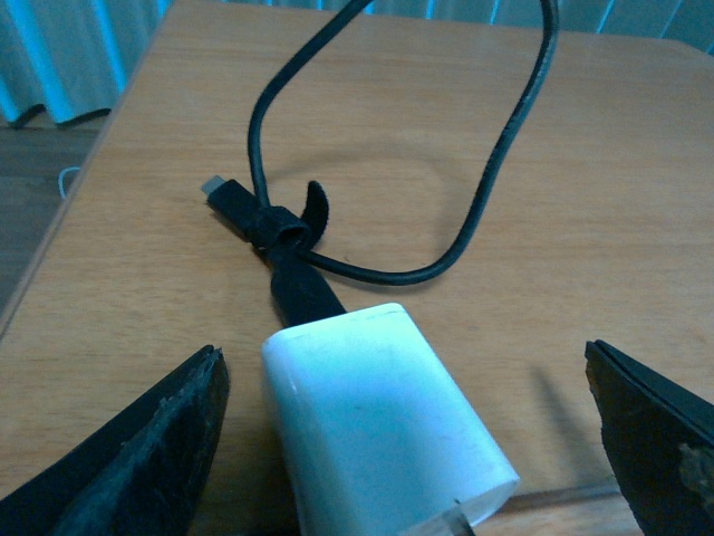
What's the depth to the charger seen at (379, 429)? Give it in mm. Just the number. 85
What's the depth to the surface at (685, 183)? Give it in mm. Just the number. 227
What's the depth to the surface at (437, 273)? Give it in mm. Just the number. 141
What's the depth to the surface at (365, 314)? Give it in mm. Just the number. 107
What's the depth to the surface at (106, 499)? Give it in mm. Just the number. 63
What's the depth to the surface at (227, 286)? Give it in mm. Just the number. 137
